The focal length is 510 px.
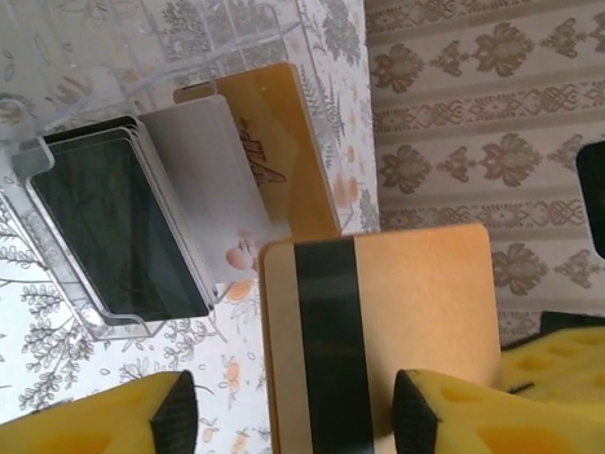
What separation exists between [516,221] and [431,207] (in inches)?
4.25

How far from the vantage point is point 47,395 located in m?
0.206

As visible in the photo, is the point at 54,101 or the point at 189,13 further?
the point at 189,13

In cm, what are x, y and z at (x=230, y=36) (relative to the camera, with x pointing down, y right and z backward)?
(-13.3, -5.0, -34.6)

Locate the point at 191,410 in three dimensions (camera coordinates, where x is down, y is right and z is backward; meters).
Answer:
(0.033, -0.020, -0.091)

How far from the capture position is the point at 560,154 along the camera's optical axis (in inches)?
24.33

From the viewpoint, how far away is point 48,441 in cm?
6.8

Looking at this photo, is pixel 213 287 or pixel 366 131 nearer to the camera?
pixel 213 287

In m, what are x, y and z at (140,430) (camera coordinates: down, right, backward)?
(0.027, -0.022, -0.068)

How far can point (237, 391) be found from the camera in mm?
338

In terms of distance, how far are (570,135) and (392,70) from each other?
0.242 meters

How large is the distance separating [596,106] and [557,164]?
7.9 cm

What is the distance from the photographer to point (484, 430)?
70 mm

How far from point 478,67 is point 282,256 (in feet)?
2.112

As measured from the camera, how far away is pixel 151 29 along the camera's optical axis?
0.889ft

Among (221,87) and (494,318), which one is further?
(221,87)

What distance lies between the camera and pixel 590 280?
24.17 inches

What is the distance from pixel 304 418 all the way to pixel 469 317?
0.042 m

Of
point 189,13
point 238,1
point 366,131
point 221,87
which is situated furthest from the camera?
point 366,131

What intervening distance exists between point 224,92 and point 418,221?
1.735 feet

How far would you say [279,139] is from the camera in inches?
8.46

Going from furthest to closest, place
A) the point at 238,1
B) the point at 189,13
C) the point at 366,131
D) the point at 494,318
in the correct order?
1. the point at 366,131
2. the point at 238,1
3. the point at 189,13
4. the point at 494,318

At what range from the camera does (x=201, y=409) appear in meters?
0.301
